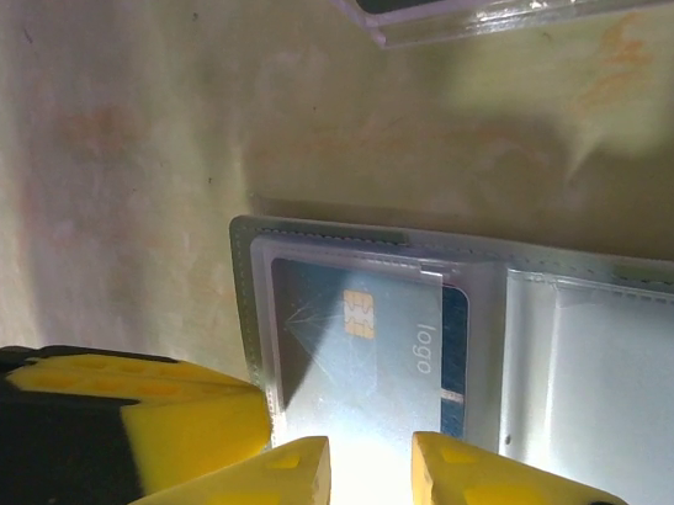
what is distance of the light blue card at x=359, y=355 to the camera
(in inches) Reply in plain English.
In camera coordinates, the light blue card at x=359, y=355 has a depth of 4.6 in.
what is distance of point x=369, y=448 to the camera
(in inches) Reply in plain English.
In camera coordinates, point x=369, y=448 has a depth of 4.8 in.
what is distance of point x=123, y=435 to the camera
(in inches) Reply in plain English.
In camera coordinates, point x=123, y=435 has a depth of 4.2 in.
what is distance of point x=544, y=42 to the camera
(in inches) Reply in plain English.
In camera coordinates, point x=544, y=42 has a depth of 3.3 in.
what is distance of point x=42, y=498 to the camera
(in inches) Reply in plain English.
In camera coordinates, point x=42, y=498 has a depth of 4.1 in.
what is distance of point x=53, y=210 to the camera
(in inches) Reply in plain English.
In camera coordinates, point x=53, y=210 has a depth of 9.8 in.
